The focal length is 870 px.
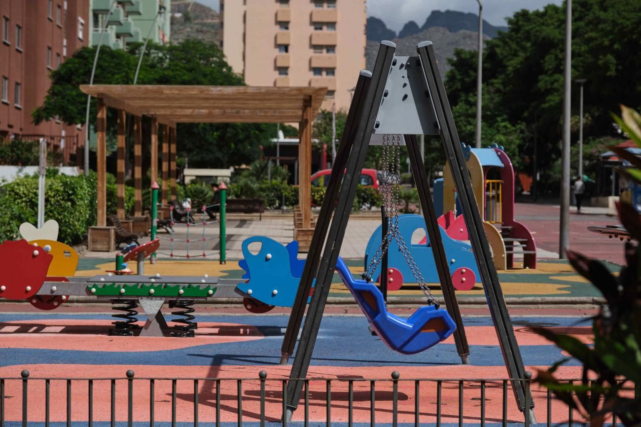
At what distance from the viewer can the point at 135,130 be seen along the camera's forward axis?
1001 inches

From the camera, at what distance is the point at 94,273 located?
14.9 m

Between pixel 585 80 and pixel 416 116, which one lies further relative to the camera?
pixel 585 80

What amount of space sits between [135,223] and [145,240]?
64.1 inches

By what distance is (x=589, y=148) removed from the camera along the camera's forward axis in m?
53.3

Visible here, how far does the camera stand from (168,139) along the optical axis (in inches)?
1179

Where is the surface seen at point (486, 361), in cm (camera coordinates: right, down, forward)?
(158, 141, 833)

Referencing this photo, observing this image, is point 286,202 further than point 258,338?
Yes

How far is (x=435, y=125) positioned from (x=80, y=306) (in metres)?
7.04

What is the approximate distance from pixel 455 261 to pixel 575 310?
83.6 inches

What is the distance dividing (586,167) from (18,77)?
34108 millimetres

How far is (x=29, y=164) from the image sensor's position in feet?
115

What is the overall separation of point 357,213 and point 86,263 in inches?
775

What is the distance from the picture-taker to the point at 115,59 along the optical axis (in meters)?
47.0

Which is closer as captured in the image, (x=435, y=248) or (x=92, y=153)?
(x=435, y=248)

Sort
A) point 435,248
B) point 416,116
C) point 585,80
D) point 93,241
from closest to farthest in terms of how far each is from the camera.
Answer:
point 416,116
point 435,248
point 93,241
point 585,80

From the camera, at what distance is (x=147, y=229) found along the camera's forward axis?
24188 millimetres

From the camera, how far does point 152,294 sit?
9.43 metres

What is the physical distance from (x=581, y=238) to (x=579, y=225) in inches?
282

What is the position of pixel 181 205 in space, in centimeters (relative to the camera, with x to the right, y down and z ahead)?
(-469, -26, 2959)

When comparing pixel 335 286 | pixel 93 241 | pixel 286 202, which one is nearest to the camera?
pixel 335 286

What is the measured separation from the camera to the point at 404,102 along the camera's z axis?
662 cm

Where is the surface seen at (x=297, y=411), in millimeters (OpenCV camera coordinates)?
(-170, 1443, 6363)
